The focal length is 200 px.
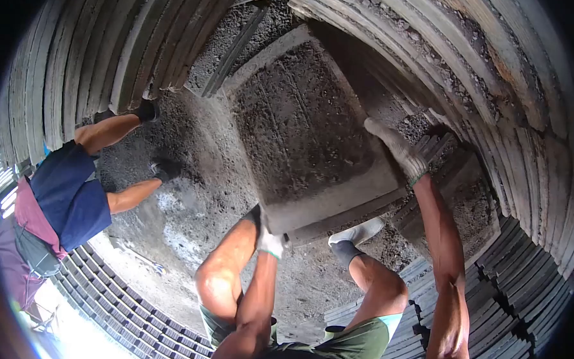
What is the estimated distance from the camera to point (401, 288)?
12.26 inches

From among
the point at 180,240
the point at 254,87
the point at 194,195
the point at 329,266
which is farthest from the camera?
the point at 180,240

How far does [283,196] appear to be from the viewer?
1.426 ft

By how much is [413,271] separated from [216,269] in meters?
0.866

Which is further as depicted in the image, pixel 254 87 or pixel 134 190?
pixel 134 190

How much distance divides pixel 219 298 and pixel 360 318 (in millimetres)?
309

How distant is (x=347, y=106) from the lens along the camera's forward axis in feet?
1.174

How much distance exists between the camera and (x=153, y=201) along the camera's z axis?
112.7 centimetres

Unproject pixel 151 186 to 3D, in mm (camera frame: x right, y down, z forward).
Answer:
(-657, 35, 796)

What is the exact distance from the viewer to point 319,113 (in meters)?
0.384

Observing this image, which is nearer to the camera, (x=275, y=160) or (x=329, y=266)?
(x=275, y=160)

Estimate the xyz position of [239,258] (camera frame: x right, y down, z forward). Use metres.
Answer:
(-0.112, 0.184, 0.427)

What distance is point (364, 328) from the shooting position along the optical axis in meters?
0.302

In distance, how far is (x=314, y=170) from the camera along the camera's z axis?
0.397m

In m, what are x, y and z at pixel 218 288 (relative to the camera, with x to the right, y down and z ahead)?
(-0.137, 0.215, 0.332)

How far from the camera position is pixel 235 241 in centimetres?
44.6

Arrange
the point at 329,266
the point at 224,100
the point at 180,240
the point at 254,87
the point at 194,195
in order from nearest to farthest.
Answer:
the point at 254,87 < the point at 224,100 < the point at 329,266 < the point at 194,195 < the point at 180,240

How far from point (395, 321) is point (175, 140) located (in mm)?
1149

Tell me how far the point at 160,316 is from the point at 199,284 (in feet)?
11.041

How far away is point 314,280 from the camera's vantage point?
0.972 metres

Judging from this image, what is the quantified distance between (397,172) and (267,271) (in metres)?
0.351

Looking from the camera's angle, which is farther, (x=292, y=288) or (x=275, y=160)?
(x=292, y=288)

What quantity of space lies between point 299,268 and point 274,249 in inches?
22.61
